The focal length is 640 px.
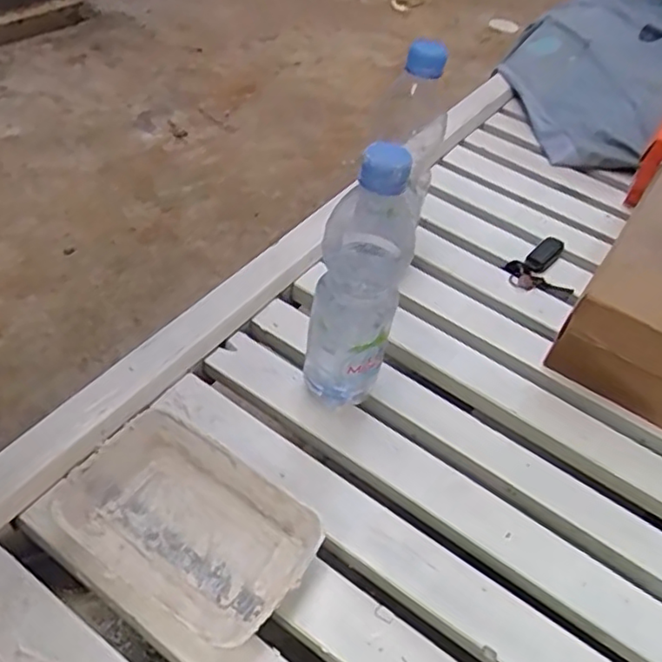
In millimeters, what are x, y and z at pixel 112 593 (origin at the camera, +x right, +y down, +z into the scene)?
(-150, 180, 440)

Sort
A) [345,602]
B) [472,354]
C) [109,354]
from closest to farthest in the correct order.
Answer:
[345,602]
[472,354]
[109,354]

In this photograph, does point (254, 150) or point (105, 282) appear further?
point (254, 150)

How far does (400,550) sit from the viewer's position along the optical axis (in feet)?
1.619

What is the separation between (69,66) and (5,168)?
47.9 centimetres

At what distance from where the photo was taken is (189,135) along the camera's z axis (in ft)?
5.050

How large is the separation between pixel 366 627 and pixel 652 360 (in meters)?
0.335

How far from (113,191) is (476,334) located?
3.165ft

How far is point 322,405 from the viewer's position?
57.6 centimetres

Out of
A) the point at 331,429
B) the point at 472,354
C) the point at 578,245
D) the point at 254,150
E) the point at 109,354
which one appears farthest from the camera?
the point at 254,150

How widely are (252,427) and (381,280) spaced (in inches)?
7.05

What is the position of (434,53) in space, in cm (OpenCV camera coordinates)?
(8.6, -23.0, 53.3)

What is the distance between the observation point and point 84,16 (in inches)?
77.54

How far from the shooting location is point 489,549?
50.7 centimetres

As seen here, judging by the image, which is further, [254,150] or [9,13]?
[9,13]

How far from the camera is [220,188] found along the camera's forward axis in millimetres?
1437

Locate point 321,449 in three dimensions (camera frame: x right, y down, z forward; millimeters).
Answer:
(-8, 101, 548)

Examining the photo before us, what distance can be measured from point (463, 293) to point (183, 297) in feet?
2.099

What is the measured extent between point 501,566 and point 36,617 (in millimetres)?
335

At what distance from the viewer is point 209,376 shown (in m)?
0.596

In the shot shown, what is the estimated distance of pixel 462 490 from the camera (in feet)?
1.782

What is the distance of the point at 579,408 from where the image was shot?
2.035ft

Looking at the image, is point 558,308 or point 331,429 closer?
point 331,429
